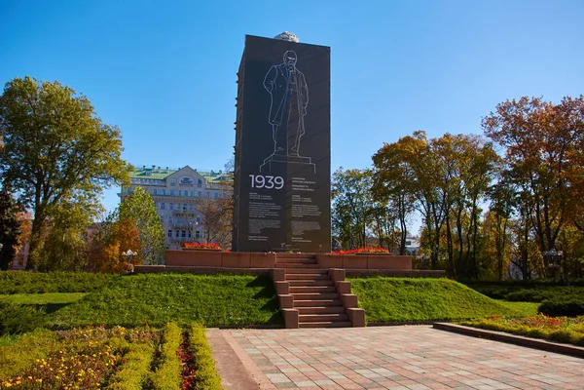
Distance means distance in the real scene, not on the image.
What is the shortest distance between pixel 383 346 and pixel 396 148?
2769 cm

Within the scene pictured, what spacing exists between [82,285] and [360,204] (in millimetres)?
31342

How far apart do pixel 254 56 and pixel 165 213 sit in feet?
206

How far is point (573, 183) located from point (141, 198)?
3881 cm

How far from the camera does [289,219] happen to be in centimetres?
1856

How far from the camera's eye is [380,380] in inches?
253

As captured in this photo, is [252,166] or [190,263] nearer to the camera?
[190,263]

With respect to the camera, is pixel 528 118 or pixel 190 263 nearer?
pixel 190 263

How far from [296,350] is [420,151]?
93.5 feet

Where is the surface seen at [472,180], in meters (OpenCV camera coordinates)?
(14.34, -1.12, 34.56)

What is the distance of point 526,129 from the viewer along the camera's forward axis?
2972 centimetres

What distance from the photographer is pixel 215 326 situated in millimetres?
11953

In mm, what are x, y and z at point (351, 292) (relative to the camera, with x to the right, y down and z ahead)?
(2009, 3251, 14609)

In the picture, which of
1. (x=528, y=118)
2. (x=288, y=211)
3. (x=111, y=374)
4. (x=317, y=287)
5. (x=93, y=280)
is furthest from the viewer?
(x=528, y=118)

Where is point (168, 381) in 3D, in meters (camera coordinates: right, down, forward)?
(-1.51, 2.29, 5.34)

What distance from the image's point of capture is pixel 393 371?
7.02m

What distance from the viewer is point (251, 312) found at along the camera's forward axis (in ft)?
41.6

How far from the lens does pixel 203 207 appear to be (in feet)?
171

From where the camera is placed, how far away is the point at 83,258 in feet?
155

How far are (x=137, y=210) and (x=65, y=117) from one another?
1564 cm

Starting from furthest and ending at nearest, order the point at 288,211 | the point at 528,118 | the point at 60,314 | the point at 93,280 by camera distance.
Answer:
the point at 528,118 → the point at 93,280 → the point at 288,211 → the point at 60,314

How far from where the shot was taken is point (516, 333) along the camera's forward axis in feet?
34.1

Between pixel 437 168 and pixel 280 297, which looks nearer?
pixel 280 297
